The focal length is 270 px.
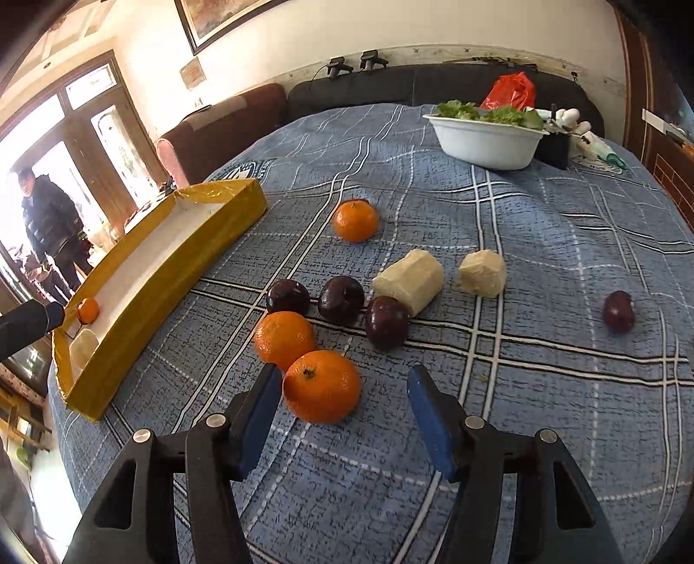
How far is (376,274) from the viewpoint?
18.7 centimetres

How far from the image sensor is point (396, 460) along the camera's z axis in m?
0.107

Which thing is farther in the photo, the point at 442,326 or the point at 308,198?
the point at 308,198

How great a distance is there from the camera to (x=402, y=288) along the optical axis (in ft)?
0.459

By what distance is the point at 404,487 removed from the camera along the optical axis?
97 mm

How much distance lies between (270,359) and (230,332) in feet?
0.210

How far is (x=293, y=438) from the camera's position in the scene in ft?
0.407

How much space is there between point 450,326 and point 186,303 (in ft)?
0.733

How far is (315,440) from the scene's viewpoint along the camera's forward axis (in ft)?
0.400

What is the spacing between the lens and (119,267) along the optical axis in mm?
312

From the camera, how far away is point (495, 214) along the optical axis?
197mm

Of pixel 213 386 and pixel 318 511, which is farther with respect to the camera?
pixel 213 386

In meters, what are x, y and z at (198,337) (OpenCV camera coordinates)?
(-0.114, 0.029, 0.187)

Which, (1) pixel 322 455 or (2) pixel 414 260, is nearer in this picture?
(1) pixel 322 455

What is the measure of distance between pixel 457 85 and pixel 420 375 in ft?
4.788

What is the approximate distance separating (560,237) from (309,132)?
1.665ft

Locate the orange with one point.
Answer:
[322,386]

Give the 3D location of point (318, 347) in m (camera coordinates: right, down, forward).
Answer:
(-0.015, 0.029, 0.159)
